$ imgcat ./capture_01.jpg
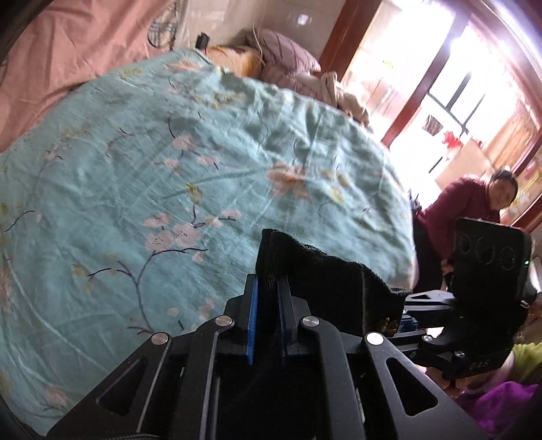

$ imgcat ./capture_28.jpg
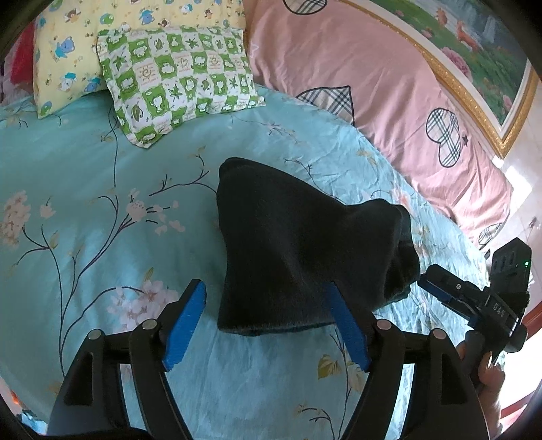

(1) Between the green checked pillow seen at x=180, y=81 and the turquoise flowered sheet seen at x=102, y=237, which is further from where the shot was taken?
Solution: the green checked pillow
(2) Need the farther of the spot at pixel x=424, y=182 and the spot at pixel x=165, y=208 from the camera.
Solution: the spot at pixel x=424, y=182
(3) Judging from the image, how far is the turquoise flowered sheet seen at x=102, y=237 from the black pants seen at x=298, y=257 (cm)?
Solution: 17.4 cm
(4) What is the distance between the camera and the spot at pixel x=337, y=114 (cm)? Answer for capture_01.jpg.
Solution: 38.9 cm
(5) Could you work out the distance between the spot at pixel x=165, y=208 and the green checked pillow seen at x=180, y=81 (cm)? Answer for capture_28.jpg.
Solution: 22.8 cm
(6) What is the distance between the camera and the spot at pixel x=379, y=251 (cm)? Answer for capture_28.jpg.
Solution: 18.2 cm
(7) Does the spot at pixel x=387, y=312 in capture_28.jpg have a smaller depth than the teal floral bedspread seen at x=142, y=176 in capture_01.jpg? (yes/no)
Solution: no
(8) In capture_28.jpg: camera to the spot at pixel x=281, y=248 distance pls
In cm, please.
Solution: 14.2 cm
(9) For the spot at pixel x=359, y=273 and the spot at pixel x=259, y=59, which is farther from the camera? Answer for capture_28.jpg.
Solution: the spot at pixel x=259, y=59
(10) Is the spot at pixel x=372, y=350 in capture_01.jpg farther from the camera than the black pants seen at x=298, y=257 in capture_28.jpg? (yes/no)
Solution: no
